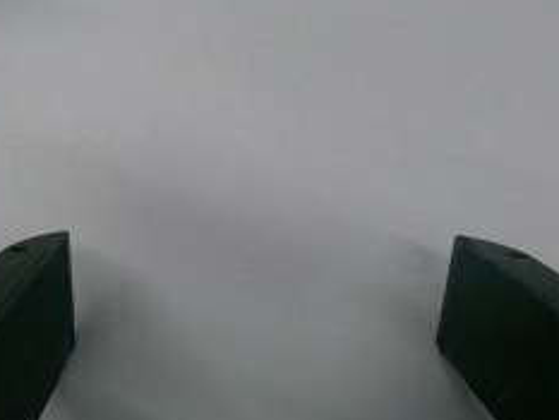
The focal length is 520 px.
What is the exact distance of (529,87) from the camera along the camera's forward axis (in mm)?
150

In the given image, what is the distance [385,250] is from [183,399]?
5.3cm

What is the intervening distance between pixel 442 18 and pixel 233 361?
0.12 m

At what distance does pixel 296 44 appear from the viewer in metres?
0.15

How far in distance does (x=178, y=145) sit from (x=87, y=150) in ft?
0.07

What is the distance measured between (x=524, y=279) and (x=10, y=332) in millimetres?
69

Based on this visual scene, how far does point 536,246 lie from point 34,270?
0.10 m

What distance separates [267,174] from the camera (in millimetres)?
125

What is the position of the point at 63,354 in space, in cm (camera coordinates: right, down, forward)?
(-3.9, 2.6, 9.0)

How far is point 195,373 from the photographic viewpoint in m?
0.10

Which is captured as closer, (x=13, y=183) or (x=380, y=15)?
(x=13, y=183)

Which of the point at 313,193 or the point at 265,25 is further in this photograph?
the point at 265,25

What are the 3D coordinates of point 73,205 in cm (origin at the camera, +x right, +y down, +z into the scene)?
(-4.7, -0.1, 11.4)

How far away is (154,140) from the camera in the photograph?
4.96 inches

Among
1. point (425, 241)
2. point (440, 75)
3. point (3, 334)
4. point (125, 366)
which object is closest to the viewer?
point (3, 334)

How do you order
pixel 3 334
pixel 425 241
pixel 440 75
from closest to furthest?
pixel 3 334
pixel 425 241
pixel 440 75

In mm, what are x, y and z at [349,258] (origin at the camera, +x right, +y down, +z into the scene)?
(14, 10, 115)

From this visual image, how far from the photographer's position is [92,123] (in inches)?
4.97

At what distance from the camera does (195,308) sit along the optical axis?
10.4 cm

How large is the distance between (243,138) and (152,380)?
0.204 ft

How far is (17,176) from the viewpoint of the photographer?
0.12 metres

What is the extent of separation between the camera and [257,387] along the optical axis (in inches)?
3.85
